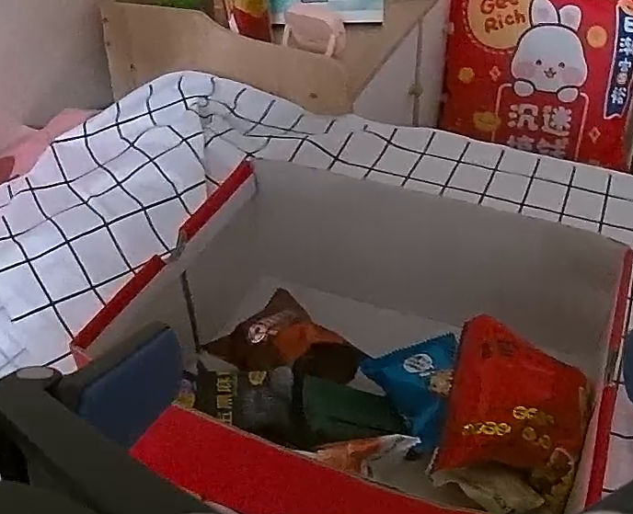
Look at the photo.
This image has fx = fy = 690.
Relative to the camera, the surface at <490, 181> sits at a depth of 650 mm.
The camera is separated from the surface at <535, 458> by 358 mm.
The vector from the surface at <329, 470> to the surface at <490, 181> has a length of 421 mm.
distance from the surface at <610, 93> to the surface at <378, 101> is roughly 468 mm
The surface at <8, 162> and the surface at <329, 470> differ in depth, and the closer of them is the surface at <329, 470>.
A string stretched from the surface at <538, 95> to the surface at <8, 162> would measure 821 mm.
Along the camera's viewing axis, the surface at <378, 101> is 859 mm out.
